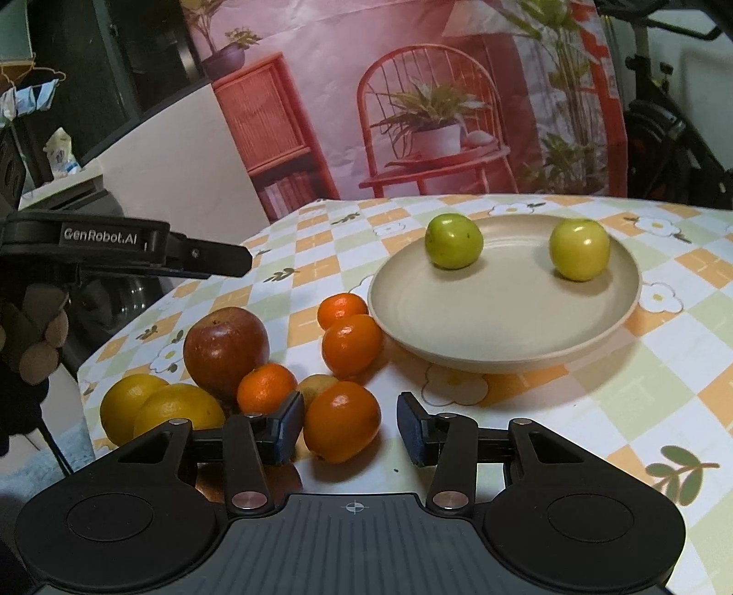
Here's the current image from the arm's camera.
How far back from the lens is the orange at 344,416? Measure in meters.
The camera is 0.134 meters from the orange at 344,416.
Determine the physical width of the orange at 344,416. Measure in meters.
Something like 0.036 meters.
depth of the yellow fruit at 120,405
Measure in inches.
Somewhere near 7.2 inches.
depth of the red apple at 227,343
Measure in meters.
0.206 meters or so.
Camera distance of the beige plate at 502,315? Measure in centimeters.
Estimated at 21.0 centimeters.
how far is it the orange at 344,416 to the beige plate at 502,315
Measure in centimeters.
13.5 centimeters
